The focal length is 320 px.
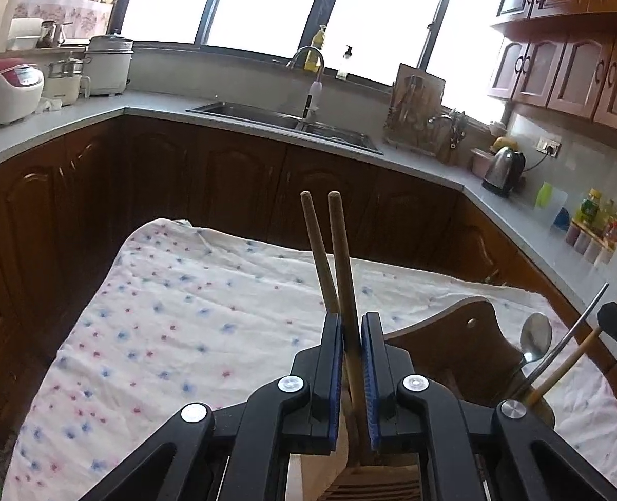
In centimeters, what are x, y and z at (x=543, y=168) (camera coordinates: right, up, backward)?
(121.7, 43.3, -127.8)

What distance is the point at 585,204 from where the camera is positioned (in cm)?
89.5

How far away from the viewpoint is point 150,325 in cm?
31.3

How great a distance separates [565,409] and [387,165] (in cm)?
101.1

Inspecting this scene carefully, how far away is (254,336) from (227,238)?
0.629 ft

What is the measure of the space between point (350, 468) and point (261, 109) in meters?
1.685

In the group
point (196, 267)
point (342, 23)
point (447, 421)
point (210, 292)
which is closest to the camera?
point (447, 421)

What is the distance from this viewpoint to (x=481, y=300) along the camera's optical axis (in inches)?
6.32

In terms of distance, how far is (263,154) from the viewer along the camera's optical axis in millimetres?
1129

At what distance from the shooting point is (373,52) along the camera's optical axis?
1527mm

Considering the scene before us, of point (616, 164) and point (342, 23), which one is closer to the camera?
point (616, 164)

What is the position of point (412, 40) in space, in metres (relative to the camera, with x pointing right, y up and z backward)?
(0.568, 1.235, -1.478)

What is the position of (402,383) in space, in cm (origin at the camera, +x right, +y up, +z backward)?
(2.3, -3.4, -7.3)

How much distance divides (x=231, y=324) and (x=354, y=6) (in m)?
1.832

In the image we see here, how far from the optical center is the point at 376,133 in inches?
63.58

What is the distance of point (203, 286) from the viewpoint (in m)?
0.388

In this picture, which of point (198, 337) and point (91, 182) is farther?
point (91, 182)

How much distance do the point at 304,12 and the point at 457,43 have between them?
3.054ft

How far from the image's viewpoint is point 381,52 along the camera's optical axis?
1.523 m

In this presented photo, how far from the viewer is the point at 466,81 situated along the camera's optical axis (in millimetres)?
1556

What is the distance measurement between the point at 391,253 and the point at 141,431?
4.024 ft

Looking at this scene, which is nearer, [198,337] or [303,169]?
[198,337]

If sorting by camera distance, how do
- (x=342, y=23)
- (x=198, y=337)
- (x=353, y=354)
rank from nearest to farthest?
(x=353, y=354)
(x=198, y=337)
(x=342, y=23)
